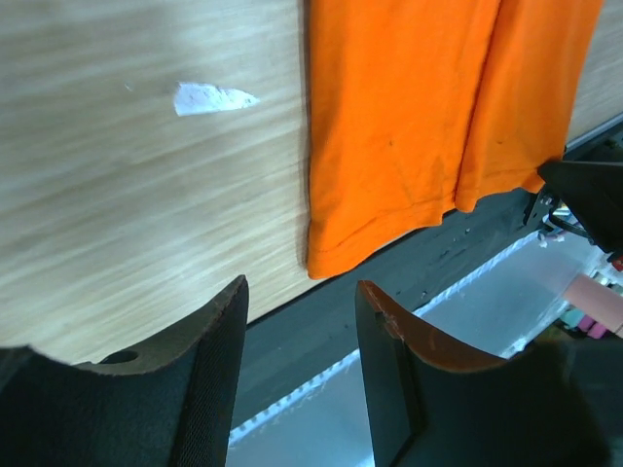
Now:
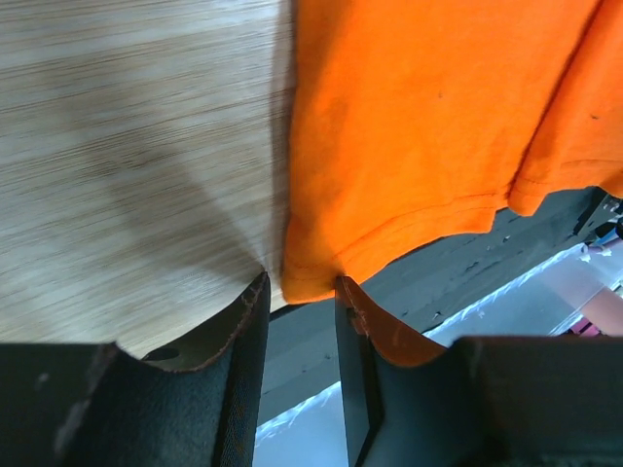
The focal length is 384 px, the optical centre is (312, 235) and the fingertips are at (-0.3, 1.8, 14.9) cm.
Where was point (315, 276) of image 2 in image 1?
[328, 258]
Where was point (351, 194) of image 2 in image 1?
[346, 204]
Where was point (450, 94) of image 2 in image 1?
[397, 142]
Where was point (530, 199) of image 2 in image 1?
[467, 201]
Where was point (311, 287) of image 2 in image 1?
[326, 266]
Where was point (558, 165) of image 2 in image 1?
[481, 176]
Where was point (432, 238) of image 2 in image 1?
[404, 232]
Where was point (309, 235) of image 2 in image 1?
[323, 231]
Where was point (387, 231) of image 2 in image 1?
[371, 227]
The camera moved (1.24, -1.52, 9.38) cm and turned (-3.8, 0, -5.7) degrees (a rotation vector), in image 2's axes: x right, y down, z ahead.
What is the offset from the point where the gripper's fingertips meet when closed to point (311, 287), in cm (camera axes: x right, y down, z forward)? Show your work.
In image 1: (326, 266)
Lens distortion: small
With the camera's turn undone = (326, 266) rotated by (3.8, 0, 5.7) degrees = (324, 242)
Parallax in y = 242 - 287 = -45 px
Pixels from centre = 242 - 235 = 7 px
Depth = (focal length * move down - pixels from centre * move ahead) / parallax = (384 * (-1.52) - 7 * 9.38) / (-45) = (-583.68 - 65.66) / (-45) = -649.34 / (-45) = 14.4 cm
Right of the camera = (x - centre x) * depth / focal length = (311 - 312) * 14.4 / 384 = 0.0 cm
Down from the camera = (y - centre y) * depth / focal length = (287 - 235) * 14.4 / 384 = 2.0 cm
Offset = (right, down, depth) - fingertips = (0.0, 2.0, 14.4) - (-0.3, 1.8, 14.9) = (0.3, 0.2, -0.5) cm
If I closed now, would that point be between the fingertips? yes
